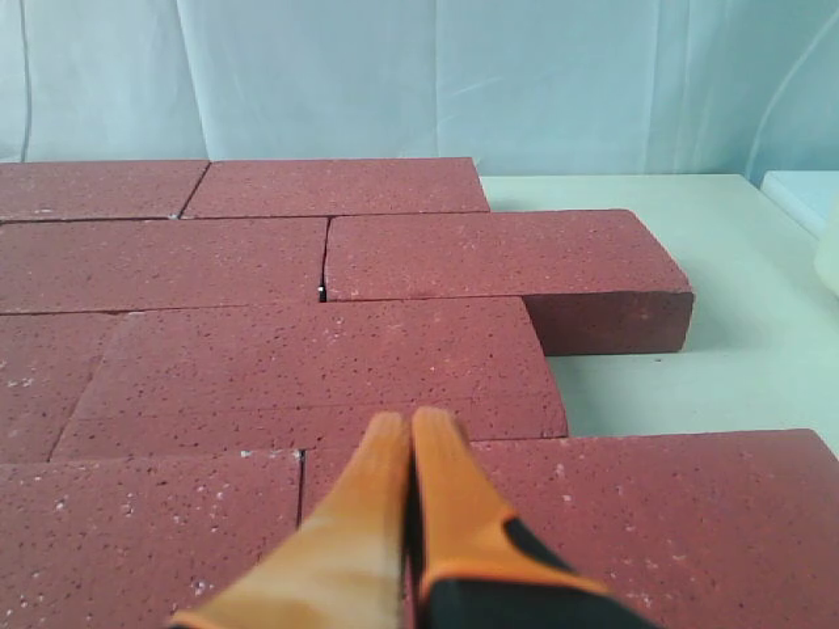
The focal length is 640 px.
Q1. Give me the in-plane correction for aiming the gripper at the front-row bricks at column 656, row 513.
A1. right 3.9 inches, down 4.3 inches

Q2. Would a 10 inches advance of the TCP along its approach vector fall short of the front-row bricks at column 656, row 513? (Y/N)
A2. N

